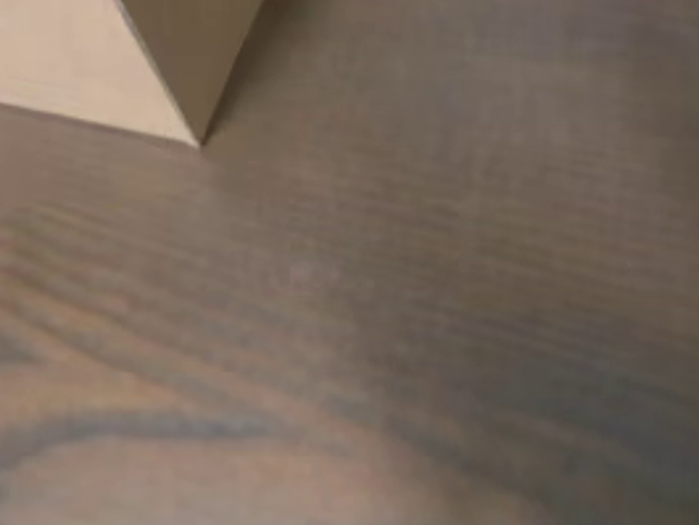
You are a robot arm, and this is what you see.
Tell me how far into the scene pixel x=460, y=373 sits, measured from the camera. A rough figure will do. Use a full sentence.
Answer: The distance from the camera to pixel x=460, y=373 is 25 centimetres.
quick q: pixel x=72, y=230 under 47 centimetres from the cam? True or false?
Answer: true
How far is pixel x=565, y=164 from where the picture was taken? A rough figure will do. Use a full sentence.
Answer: From where the picture was taken, pixel x=565, y=164 is about 27 centimetres away.
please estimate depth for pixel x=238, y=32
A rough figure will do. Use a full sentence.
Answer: The distance between the lens and pixel x=238, y=32 is 30 centimetres.
